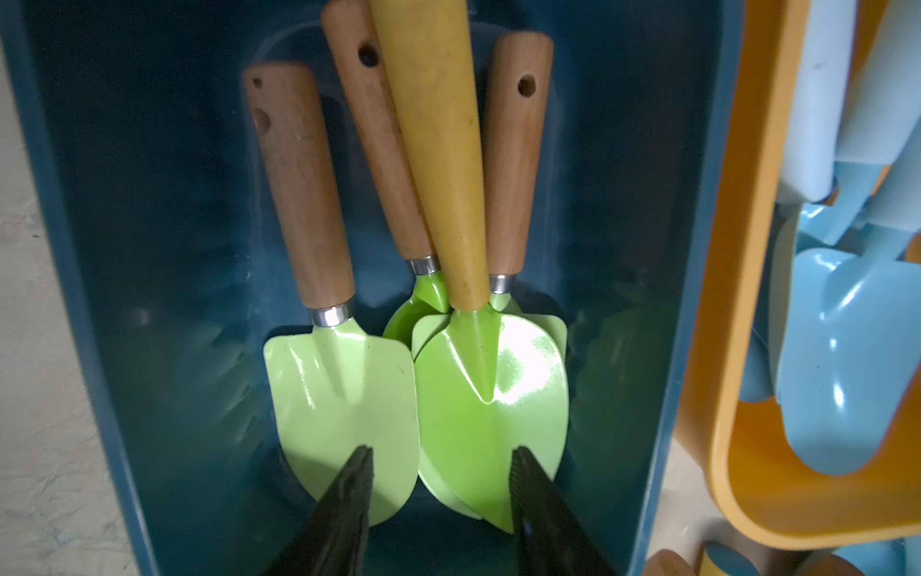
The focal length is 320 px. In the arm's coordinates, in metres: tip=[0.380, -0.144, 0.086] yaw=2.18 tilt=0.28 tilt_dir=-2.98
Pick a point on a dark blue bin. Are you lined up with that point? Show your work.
Dark blue bin: at (177, 282)
Spot straight below the gripper: (436, 383)
Error right in the image ≈ -0.084 m
Error up in the image ≈ 0.048 m
Image right, in the arm's axes = (cos(yaw), sin(yaw)) = (cos(2.18), sin(2.18)) = (-0.572, 0.820)
Image up, in the arm's axes = (-sin(yaw), cos(yaw)) = (-0.820, -0.572)
Move = error right · image right + error up · image up = -0.084 · (-0.572, 0.820) + 0.048 · (-0.820, -0.572) = (0.009, -0.096) m
New position = tip + move = (0.380, -0.144) + (0.009, -0.096) = (0.389, -0.240) m
Length of the move = √(0.009² + (-0.096)²) = 0.096 m
Lined up (within 0.02 m)? 0.096 ≥ 0.02, so no
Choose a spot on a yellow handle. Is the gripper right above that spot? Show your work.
Yellow handle: at (423, 29)
Spot straight below the gripper: (436, 383)
Error right in the image ≈ -0.004 m
Error up in the image ≈ 0.109 m
Image right, in the arm's axes = (cos(yaw), sin(yaw)) = (cos(2.18), sin(2.18)) = (-0.572, 0.820)
Image up, in the arm's axes = (-sin(yaw), cos(yaw)) = (-0.820, -0.572)
Move = error right · image right + error up · image up = -0.004 · (-0.572, 0.820) + 0.109 · (-0.820, -0.572) = (-0.087, -0.066) m
New position = tip + move = (0.380, -0.144) + (-0.087, -0.066) = (0.293, -0.210) m
Length of the move = √((-0.087)² + (-0.066)²) = 0.109 m
Lined up (within 0.02 m)? 0.109 ≥ 0.02, so no
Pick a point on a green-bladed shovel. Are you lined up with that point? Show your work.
Green-bladed shovel: at (340, 375)
Spot straight below the gripper: (436, 383)
Error right in the image ≈ -0.041 m
Error up in the image ≈ 0.001 m
Image right, in the arm's axes = (cos(yaw), sin(yaw)) = (cos(2.18), sin(2.18)) = (-0.572, 0.820)
Image up, in the arm's axes = (-sin(yaw), cos(yaw)) = (-0.820, -0.572)
Move = error right · image right + error up · image up = -0.041 · (-0.572, 0.820) + 0.001 · (-0.820, -0.572) = (0.023, -0.034) m
New position = tip + move = (0.380, -0.144) + (0.023, -0.034) = (0.403, -0.178) m
Length of the move = √(0.023² + (-0.034)²) = 0.041 m
Lined up (within 0.02 m)? 0.041 ≥ 0.02, so no
